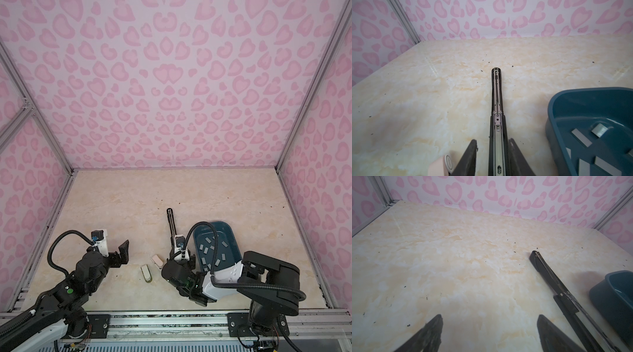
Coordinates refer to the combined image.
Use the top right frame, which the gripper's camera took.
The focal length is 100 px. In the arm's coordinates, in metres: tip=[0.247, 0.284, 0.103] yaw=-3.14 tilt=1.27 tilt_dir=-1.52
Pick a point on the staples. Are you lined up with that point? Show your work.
Staples: at (581, 137)
Where the gripper would land if lowered vertically: (497, 161)
Error right in the picture ≈ 0.144 m
Error up in the picture ≈ 0.032 m
Picture right, in the arm's axes = (cos(yaw), sin(yaw)) = (cos(-3.14), sin(-3.14)) = (-1.000, -0.002)
Picture up, in the arm's axes = (-sin(yaw), cos(yaw)) = (0.002, -1.000)
Move = error right × picture right + error up × picture up = 0.144 × (-1.000, -0.002) + 0.032 × (0.002, -1.000) = (-0.144, -0.032) m
Goal = tip + move = (0.247, 0.284) + (-0.144, -0.032) = (0.103, 0.252) m
Distance to move = √((-0.144)² + (-0.032)²) = 0.148 m
Lined up (within 0.02 m)? 0.148 ≥ 0.02, so no
